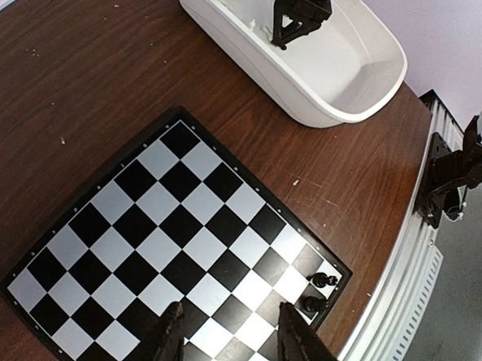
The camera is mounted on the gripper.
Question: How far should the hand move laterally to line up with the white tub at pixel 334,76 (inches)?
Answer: 6 in to the right

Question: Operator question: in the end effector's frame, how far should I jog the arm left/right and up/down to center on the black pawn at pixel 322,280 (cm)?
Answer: 10 cm to the right; 13 cm down

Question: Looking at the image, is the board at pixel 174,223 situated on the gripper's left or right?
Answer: left

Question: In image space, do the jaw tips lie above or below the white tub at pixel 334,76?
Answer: below

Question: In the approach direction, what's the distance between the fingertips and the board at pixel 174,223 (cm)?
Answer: around 15 cm

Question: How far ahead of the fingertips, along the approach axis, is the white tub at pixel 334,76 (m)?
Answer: around 0.36 m

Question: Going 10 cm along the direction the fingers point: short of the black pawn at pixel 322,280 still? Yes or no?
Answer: yes

